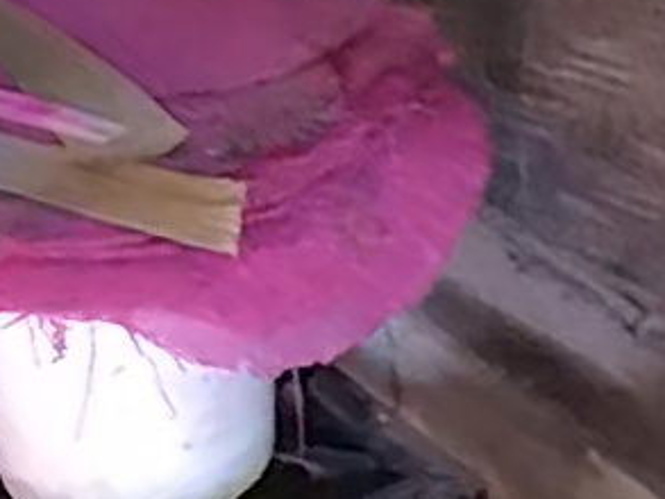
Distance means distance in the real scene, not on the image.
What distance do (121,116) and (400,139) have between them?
0.529 feet

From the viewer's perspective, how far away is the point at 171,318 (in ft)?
2.247

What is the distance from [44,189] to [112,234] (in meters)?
0.062

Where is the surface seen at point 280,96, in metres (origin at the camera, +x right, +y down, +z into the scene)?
(-0.030, -0.087, 0.821)

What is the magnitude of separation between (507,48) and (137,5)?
403 mm

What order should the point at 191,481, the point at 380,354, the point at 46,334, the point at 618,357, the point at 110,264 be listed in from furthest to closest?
the point at 380,354
the point at 618,357
the point at 191,481
the point at 46,334
the point at 110,264

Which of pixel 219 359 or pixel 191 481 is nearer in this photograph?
pixel 219 359

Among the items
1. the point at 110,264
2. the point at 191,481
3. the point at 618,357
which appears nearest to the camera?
the point at 110,264

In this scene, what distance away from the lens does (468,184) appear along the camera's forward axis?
2.627 feet

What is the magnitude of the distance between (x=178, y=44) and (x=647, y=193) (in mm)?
402

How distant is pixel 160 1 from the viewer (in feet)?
3.489

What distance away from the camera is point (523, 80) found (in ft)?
4.071

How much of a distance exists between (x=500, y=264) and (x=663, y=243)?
193 mm

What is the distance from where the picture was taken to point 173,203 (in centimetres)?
72.2

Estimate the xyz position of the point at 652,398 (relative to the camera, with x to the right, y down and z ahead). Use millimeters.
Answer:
(263, 122, 1174)

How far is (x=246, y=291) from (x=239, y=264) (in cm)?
1.5

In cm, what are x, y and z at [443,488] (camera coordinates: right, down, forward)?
(7.3, 15.7, 93.4)

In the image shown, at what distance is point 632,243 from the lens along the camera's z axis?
1197 mm

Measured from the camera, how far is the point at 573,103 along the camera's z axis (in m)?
1.210

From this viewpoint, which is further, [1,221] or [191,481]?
[191,481]

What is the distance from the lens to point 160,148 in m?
0.777

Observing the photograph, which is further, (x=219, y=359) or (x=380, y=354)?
(x=380, y=354)

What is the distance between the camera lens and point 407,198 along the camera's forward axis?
0.781 meters
